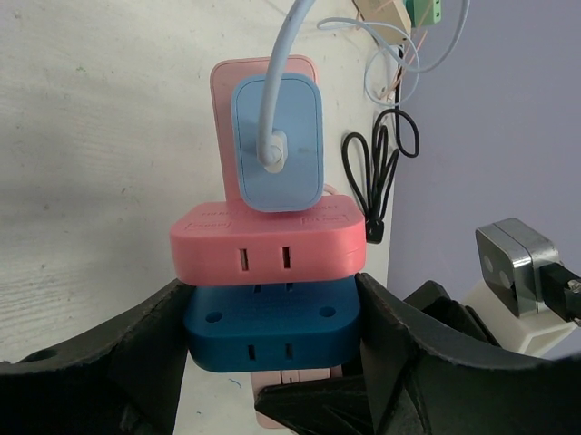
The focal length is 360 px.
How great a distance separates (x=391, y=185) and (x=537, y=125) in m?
0.265

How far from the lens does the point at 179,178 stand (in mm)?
254

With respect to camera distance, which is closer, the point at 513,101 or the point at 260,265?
the point at 260,265

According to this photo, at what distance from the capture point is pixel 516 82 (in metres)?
0.620

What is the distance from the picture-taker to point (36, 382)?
53mm

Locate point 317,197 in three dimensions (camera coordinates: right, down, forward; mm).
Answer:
(7, -7, 112)

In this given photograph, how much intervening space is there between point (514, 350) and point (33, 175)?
26.2 centimetres

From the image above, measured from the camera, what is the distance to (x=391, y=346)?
9.2 centimetres

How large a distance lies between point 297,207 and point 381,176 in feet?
1.616

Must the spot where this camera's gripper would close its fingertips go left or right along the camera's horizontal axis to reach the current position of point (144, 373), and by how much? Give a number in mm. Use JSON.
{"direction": "left", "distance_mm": 31}

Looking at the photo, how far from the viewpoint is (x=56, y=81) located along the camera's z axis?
0.182 metres

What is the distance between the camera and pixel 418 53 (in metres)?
0.701

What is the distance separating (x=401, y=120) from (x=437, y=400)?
2.310 feet

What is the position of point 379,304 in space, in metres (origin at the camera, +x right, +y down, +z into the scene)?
(0.025, 0.025, 0.107)

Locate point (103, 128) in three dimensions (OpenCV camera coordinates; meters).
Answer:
(-0.113, -0.054, 0.204)

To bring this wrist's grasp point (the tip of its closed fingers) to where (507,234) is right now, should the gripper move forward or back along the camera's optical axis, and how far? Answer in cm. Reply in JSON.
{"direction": "forward", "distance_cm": 4.1}

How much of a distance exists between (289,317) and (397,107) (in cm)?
58.7

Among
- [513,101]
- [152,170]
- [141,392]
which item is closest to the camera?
[141,392]

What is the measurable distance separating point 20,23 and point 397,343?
216 mm

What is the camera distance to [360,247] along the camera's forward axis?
11.1 cm

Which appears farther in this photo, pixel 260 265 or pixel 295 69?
pixel 295 69

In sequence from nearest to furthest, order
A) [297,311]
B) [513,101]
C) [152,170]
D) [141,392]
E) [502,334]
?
1. [141,392]
2. [297,311]
3. [502,334]
4. [152,170]
5. [513,101]

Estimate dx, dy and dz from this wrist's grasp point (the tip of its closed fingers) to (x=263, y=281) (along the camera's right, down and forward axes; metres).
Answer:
(-0.002, -0.006, -0.040)

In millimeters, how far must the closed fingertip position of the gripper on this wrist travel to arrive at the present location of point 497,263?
124

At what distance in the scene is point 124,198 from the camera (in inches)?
8.64

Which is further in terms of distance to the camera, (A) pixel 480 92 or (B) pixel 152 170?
(A) pixel 480 92

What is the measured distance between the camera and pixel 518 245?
6.98 inches
